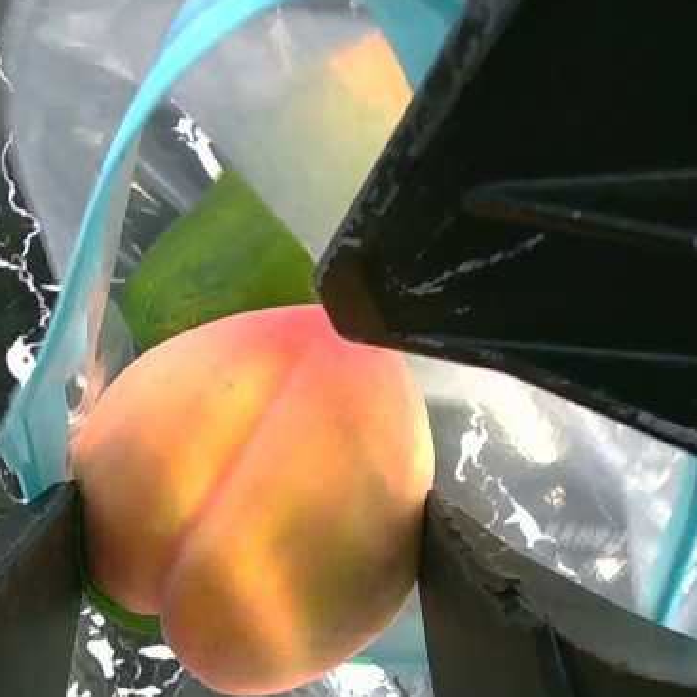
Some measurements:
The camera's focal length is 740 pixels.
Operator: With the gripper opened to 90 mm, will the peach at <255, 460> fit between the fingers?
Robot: yes
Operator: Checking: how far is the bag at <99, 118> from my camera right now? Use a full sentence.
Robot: Seen from the camera, the bag at <99, 118> lies at a depth of 28.2 cm.
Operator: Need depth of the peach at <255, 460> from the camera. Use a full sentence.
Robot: Along the camera's viewing axis, the peach at <255, 460> is 12.4 cm out.
